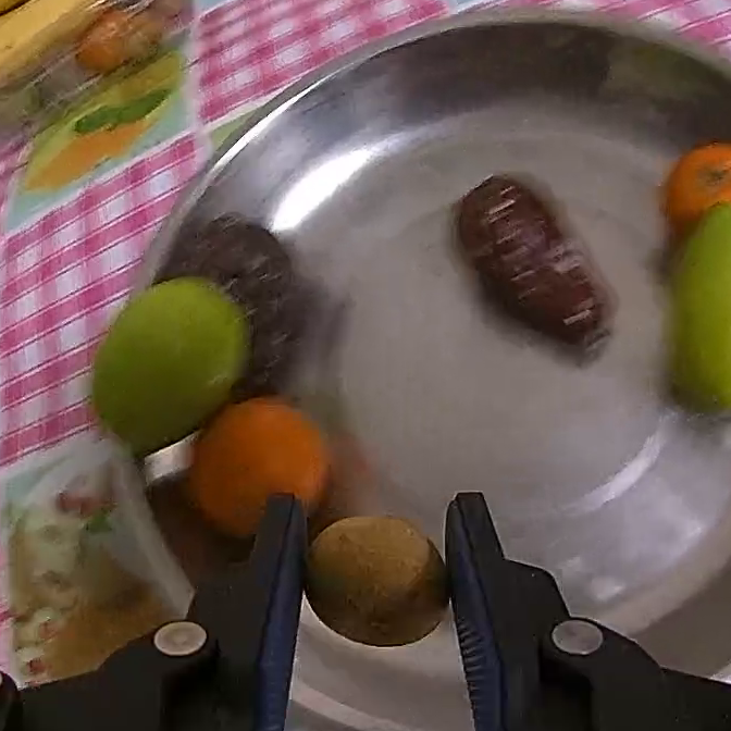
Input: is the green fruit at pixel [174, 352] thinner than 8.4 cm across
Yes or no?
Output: Yes
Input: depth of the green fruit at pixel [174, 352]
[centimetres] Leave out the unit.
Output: 16.8
